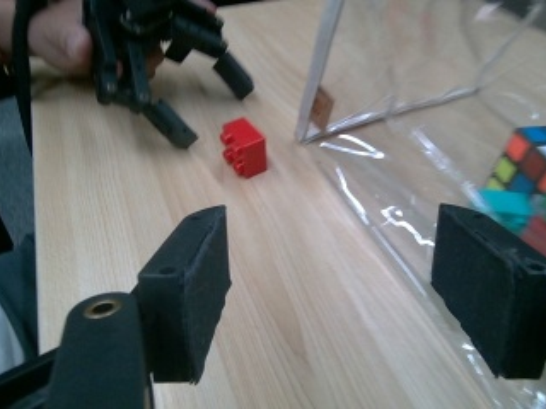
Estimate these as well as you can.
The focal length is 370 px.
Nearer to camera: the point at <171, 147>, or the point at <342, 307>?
The point at <342, 307>

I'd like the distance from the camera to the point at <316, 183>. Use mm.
279 millimeters

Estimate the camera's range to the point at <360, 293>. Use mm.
217 millimeters

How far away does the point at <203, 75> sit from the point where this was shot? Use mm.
387 millimeters

